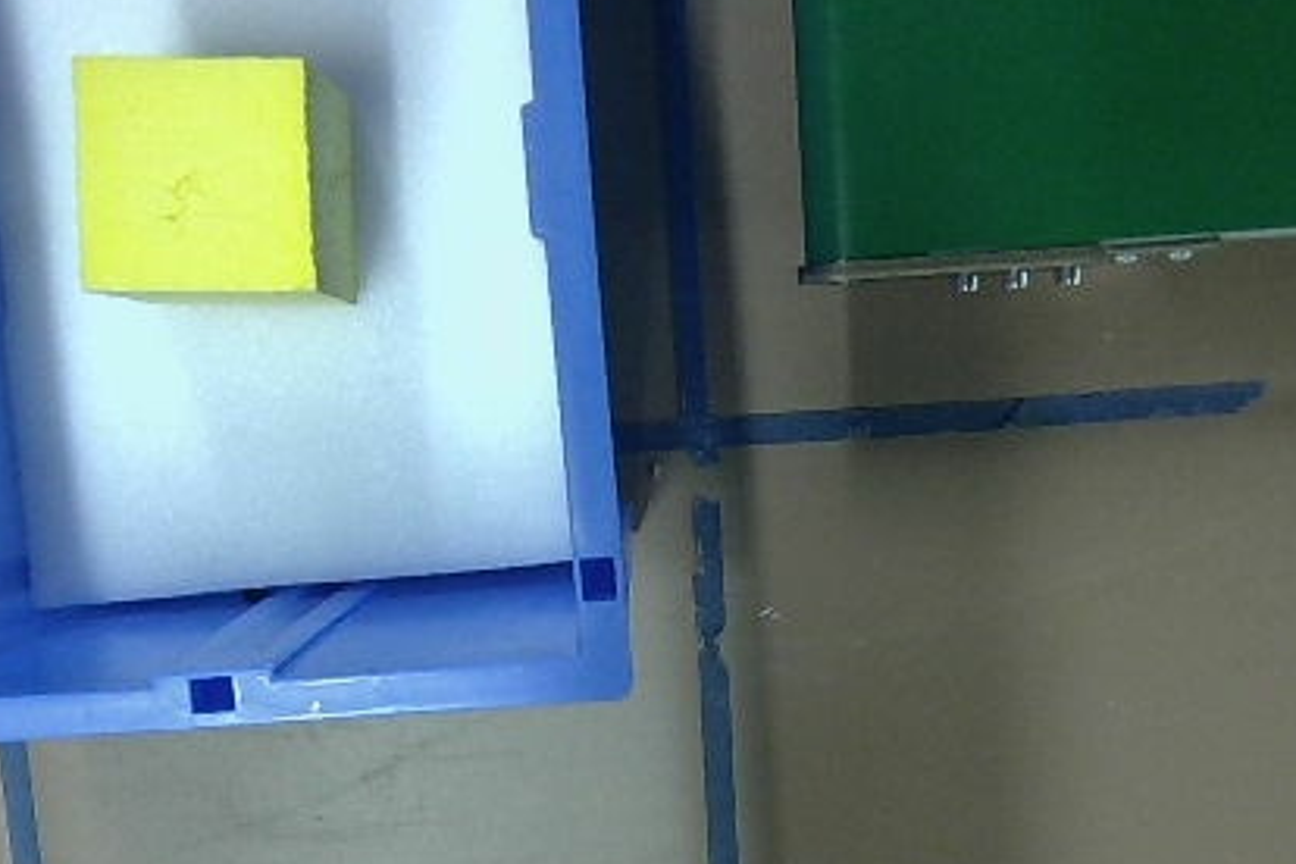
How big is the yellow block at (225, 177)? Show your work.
True size ≈ 7.3 cm
Edge pixels: (81, 175), (353, 180)
Size in the image = √((353 − 81)² + (180 − 175)²) = 272 px
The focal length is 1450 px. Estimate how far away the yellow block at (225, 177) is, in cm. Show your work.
Depth = focal length × true size / size in the image = 1450 × 7.3 / 272 = 38.9 cm
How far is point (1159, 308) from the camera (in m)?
0.47
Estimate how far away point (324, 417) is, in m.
0.44
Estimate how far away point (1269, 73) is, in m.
0.39
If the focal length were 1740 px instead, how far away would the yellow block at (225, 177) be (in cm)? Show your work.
Depth = focal length × true size / size in the image = 1740 × 7.3 / 272 = 46.7 cm
